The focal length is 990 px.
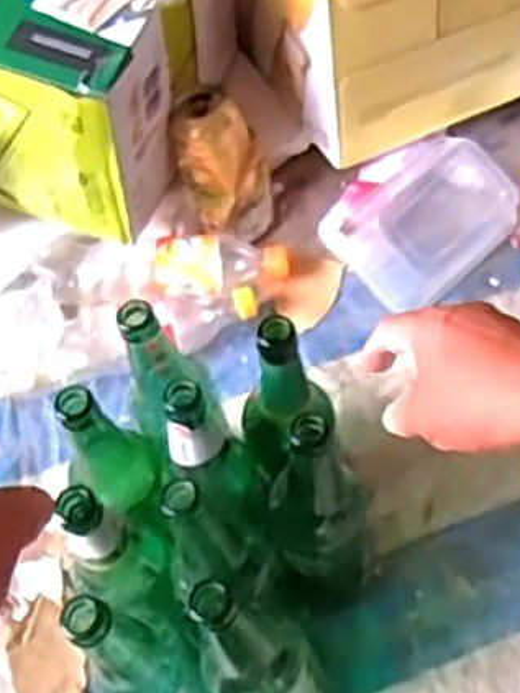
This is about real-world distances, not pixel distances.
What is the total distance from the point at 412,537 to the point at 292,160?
0.41 meters

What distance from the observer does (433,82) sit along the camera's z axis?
90.8 cm

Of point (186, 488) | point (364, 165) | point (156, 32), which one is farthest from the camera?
point (364, 165)

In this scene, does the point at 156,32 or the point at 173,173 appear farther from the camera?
the point at 173,173

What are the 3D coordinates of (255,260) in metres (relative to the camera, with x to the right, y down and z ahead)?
(-0.004, -0.083, 0.948)

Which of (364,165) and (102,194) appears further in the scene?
(364,165)

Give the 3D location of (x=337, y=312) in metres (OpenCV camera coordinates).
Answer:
(0.074, -0.033, 0.948)

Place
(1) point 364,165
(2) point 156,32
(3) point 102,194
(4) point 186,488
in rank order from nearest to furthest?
(4) point 186,488, (2) point 156,32, (3) point 102,194, (1) point 364,165

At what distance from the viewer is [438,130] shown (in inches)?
37.58

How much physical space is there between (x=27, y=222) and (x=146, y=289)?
13.8 centimetres

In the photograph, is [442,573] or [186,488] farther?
[442,573]

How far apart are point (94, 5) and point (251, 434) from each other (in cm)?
35.6

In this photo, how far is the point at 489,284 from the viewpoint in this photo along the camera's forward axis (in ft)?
3.06

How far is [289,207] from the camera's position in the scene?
1.01 meters

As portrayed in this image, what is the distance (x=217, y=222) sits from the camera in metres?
0.96

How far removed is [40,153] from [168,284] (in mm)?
173

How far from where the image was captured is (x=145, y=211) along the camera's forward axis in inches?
36.22

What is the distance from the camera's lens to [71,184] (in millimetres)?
843

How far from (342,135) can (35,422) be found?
38.4 cm

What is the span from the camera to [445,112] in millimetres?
950

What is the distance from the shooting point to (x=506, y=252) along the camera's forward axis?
94.5 cm

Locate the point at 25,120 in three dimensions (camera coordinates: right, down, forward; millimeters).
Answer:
(-187, -181, 797)

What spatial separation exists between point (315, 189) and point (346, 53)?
18.4 cm
